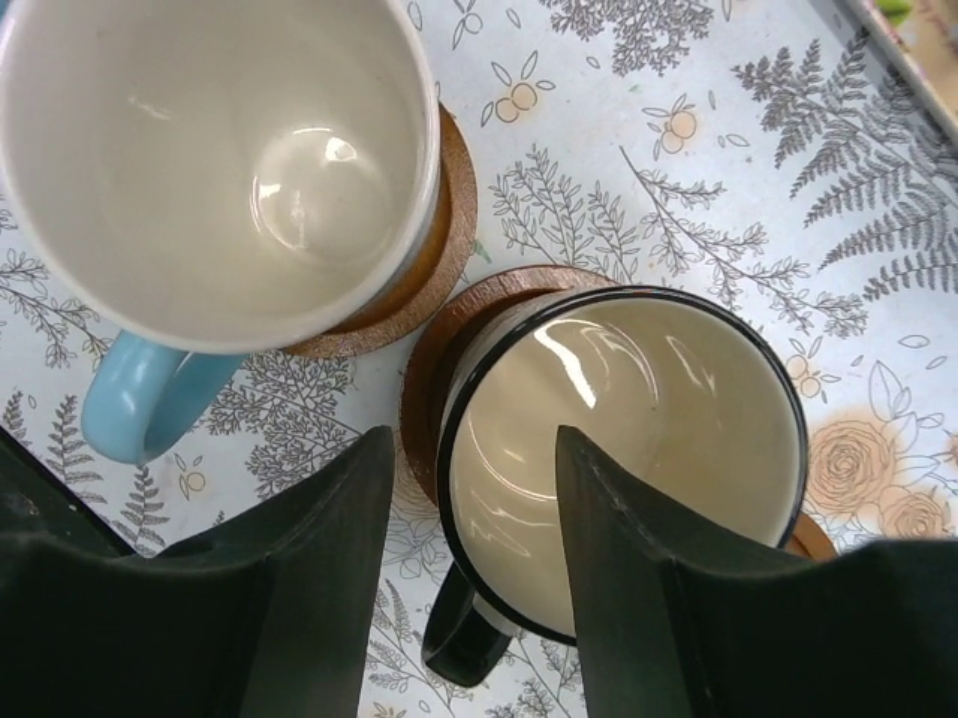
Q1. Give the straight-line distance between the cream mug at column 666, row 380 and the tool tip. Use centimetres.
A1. Close to 8 cm.

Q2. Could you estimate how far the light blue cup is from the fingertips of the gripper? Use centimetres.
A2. 11 cm away.

